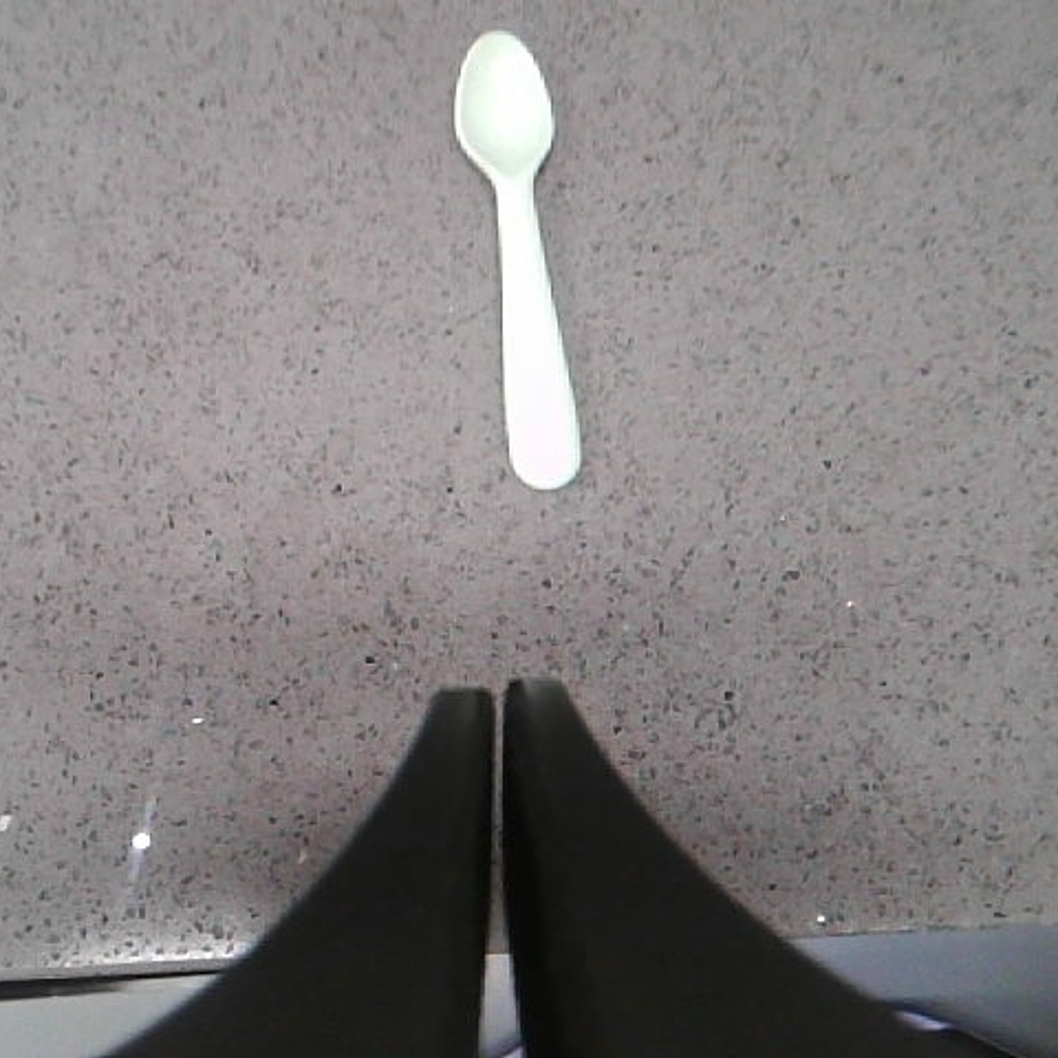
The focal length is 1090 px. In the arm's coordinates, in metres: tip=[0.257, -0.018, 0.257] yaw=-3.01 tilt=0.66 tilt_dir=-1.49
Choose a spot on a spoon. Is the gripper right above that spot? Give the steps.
Spoon: pixel (503, 120)
Where the gripper would land: (448, 776)
Offset right in the image ~ 0.014 m
Offset up in the image ~ 0.206 m
Image right, in the arm's axes = (cos(yaw), sin(yaw)) = (cos(-3.01), sin(-3.01)) = (-0.991, -0.131)
Image up, in the arm's axes = (-sin(yaw), cos(yaw)) = (0.131, -0.991)
Move = offset right * image right + offset up * image up = 0.014 * (-0.991, -0.131) + 0.206 * (0.131, -0.991) = (0.013, -0.206) m
Goal = tip + move = (0.257, -0.018) + (0.013, -0.206) = (0.270, -0.224) m
Length of the move = sqrt(0.013**2 + (-0.206)**2) = 0.206 m
Lined up (within 0.02 m)? 0.206 >= 0.02, so no
